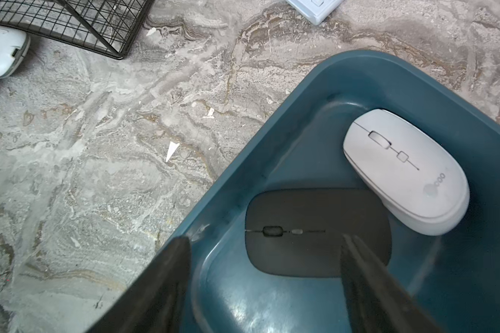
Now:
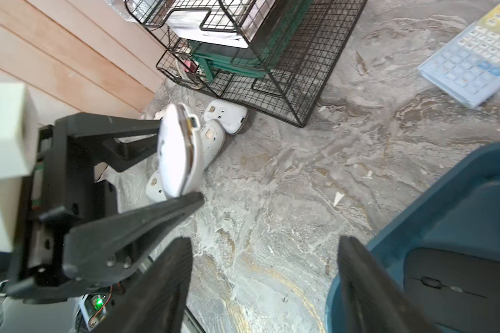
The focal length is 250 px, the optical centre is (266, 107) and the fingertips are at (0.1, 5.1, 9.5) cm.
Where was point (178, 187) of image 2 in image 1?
out of view
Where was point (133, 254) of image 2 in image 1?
out of view
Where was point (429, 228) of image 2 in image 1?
[273, 165]
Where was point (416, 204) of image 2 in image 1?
[257, 138]
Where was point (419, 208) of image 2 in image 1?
[260, 143]
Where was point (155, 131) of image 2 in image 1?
out of view
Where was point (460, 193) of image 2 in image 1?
[303, 119]
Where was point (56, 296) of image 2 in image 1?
out of view
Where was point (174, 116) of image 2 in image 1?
out of view
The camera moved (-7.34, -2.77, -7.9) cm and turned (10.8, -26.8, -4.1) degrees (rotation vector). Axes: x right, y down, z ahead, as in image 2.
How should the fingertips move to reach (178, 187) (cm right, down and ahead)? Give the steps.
Same point in image 1: out of view, so can't triangulate
Depth ≈ 16.7 cm
Right of the camera ≈ -5.9 cm
Down from the camera ≈ 5.0 cm
Offset = (right, down, depth) - fingertips = (-5.9, 5.0, 16.7) - (0.1, 5.1, 9.5) = (-6.0, -0.1, 7.2) cm
Between the fingers? no
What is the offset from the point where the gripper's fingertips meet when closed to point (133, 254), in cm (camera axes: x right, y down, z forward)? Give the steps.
Same point in image 1: out of view, so can't triangulate
Depth ≈ 15.8 cm
Right of the camera ≈ -8.4 cm
Down from the camera ≈ 8.7 cm
Offset = (right, down, depth) - fingertips = (-8.4, 8.7, 15.8) - (0.1, 5.1, 9.5) = (-8.5, 3.6, 6.3) cm
Between the fingers? no
